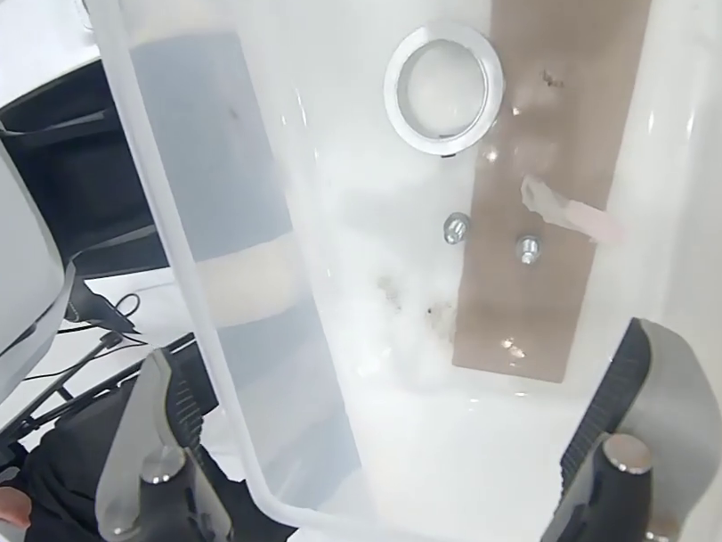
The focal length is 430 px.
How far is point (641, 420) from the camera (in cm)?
8.3
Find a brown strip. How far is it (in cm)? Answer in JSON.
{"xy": [561, 139], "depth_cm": 18.1}
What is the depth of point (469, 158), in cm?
19.4
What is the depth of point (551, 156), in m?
0.18
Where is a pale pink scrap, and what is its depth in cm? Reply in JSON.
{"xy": [580, 211], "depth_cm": 19.2}
